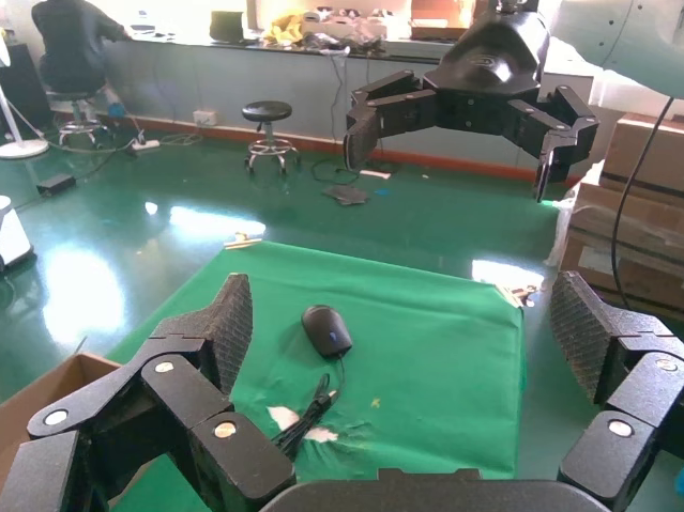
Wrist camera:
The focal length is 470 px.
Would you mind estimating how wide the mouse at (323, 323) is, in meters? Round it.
0.06 m

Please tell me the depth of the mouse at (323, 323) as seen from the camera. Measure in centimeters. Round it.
69 cm

